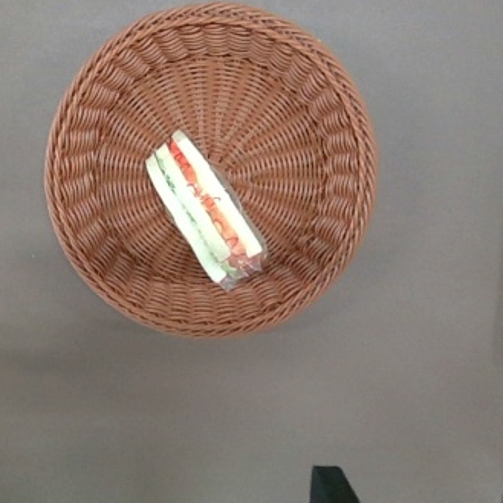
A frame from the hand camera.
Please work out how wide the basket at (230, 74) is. 289 millimetres
